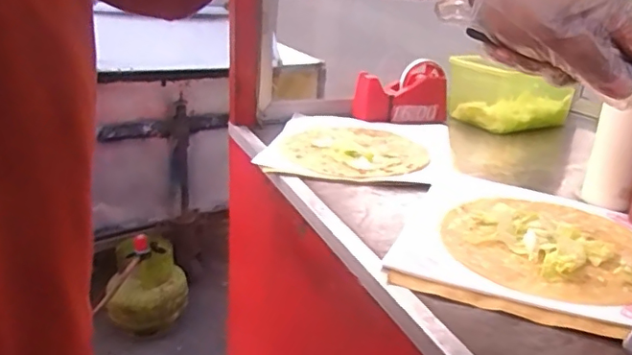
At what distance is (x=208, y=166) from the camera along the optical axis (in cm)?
211.9

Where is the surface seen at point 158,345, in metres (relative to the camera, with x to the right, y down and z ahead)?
(-0.544, 0.587, 1.960)

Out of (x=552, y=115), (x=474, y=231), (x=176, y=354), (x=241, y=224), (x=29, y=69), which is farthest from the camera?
(x=176, y=354)

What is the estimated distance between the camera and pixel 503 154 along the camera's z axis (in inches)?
32.69

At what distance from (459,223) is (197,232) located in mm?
1757

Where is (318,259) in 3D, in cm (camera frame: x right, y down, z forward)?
(0.4, 8.7, 58.2)

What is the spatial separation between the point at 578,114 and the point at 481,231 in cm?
67.9

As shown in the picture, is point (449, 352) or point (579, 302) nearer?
point (449, 352)

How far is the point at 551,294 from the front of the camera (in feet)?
1.46

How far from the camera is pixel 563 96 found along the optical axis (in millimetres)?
995

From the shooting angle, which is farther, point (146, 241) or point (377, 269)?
point (146, 241)

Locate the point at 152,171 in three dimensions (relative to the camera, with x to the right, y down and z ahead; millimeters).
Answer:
(-606, -23, 2104)

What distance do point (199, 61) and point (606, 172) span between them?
59.56 inches

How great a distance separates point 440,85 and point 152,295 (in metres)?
1.39

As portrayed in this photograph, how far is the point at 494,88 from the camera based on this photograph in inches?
36.29

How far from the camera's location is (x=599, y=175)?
2.053ft

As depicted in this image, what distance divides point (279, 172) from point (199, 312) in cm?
152.2

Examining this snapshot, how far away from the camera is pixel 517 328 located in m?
0.41

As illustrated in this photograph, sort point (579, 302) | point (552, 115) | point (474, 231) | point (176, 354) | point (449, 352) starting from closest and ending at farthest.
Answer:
point (449, 352), point (579, 302), point (474, 231), point (552, 115), point (176, 354)

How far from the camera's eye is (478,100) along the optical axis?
0.97 m

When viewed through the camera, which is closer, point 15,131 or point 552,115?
point 15,131

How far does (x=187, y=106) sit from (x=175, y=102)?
6.6 centimetres

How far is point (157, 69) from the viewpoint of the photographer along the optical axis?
1.86 m
